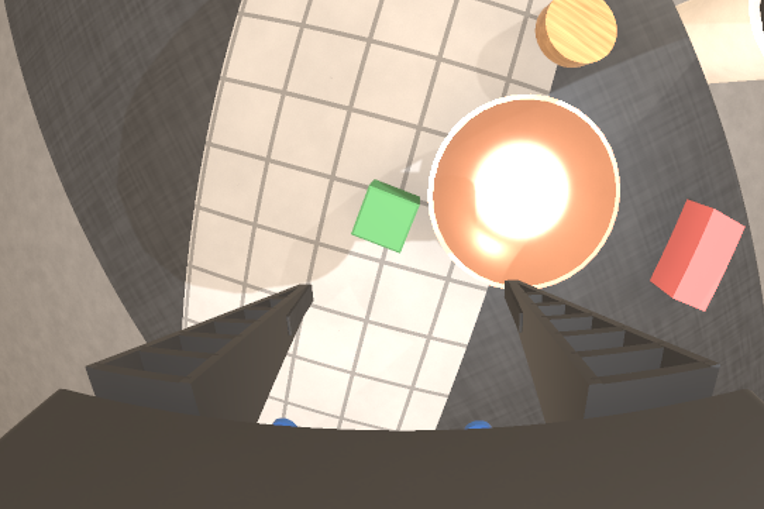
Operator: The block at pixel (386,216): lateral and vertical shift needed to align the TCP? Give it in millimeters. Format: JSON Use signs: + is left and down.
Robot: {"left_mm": 17, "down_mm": -8}
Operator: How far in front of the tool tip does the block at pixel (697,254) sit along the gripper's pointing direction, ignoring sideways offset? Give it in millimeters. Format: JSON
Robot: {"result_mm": 101}
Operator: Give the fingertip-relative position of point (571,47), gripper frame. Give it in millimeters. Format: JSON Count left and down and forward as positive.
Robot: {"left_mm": -95, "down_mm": -112, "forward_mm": 109}
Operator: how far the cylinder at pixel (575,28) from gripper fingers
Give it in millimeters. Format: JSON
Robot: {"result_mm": 192}
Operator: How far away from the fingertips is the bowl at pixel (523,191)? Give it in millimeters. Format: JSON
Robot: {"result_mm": 151}
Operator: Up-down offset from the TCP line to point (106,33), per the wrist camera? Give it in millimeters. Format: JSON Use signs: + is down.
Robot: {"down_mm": -148}
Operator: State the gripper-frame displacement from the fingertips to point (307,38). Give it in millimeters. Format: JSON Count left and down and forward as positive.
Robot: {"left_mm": 72, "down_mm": -122, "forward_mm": 133}
